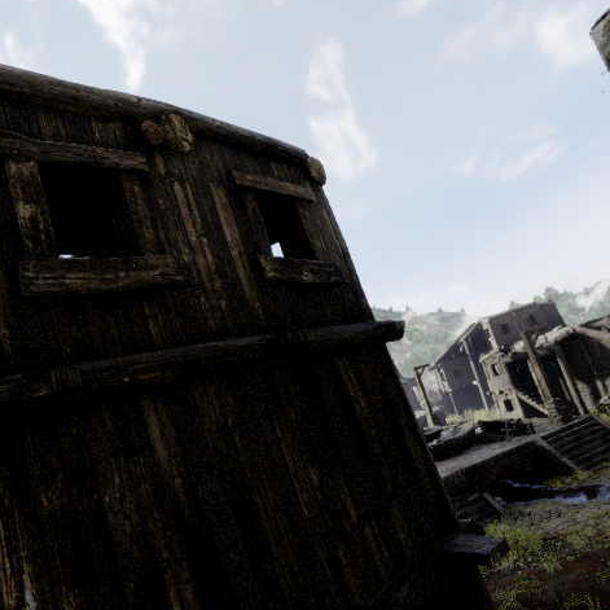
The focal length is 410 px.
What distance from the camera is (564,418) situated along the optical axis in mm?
20613

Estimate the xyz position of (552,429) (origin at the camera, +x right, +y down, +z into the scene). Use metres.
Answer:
(11.73, 6.00, 20.27)

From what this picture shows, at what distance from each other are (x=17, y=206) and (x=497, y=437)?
73.7 feet

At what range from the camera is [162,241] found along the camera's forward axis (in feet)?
13.1

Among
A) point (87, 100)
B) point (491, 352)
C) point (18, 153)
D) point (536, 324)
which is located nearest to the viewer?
point (18, 153)

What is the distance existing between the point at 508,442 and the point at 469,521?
55.7 feet

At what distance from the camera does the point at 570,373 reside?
2749 centimetres

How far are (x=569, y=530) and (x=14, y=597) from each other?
15306 mm

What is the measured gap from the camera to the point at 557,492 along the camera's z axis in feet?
53.4

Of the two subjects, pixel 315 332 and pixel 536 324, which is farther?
pixel 536 324

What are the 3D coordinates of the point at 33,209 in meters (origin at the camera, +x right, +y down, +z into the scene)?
(-2.17, -0.76, 3.22)

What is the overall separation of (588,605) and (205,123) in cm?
1298

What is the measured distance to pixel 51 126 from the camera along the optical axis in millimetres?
3715

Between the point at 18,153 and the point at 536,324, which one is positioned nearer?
the point at 18,153

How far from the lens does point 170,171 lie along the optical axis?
174 inches

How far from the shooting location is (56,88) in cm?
381

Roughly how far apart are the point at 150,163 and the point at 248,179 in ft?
3.87

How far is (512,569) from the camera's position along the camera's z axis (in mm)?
11593

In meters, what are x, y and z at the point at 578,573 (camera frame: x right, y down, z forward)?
(7.08, 7.01, 10.84)

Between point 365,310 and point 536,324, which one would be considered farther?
point 536,324

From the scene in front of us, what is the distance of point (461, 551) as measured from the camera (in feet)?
15.0

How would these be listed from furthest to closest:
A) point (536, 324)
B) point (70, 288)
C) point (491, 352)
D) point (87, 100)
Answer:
1. point (536, 324)
2. point (491, 352)
3. point (87, 100)
4. point (70, 288)

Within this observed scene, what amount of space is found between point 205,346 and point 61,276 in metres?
1.28
